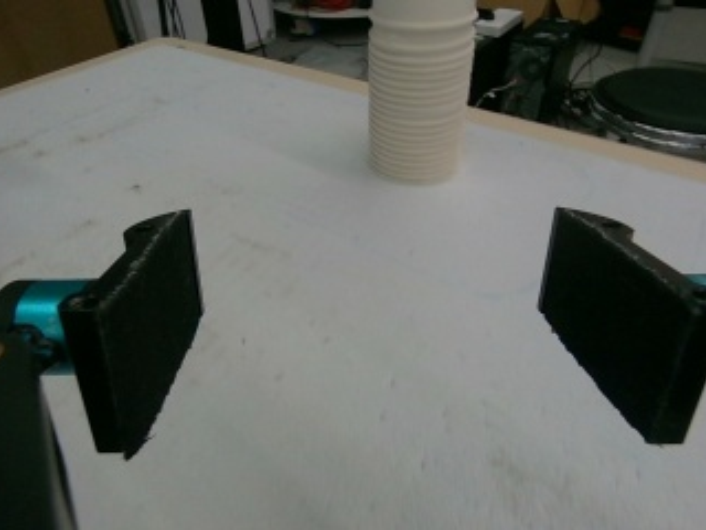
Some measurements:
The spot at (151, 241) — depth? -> 3.5 inches
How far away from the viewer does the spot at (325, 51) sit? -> 99.4 inches
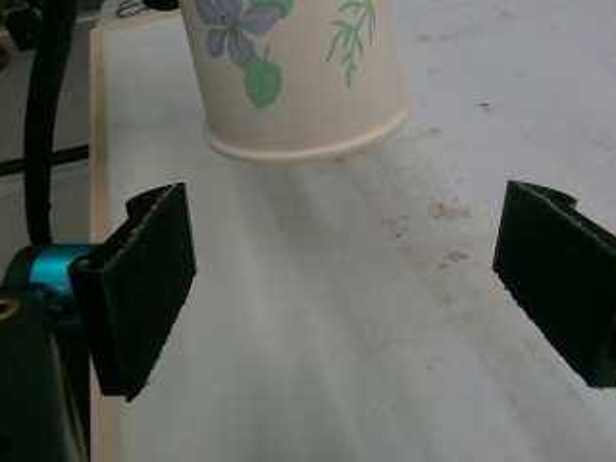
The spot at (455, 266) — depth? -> 7.9 inches
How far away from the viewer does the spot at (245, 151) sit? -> 6.2 inches
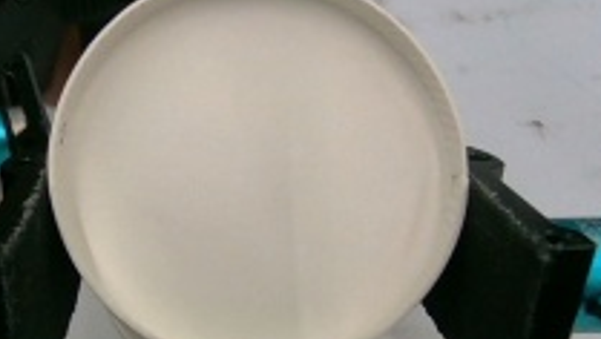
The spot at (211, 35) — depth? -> 3.7 inches
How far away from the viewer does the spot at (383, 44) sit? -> 3.8 inches
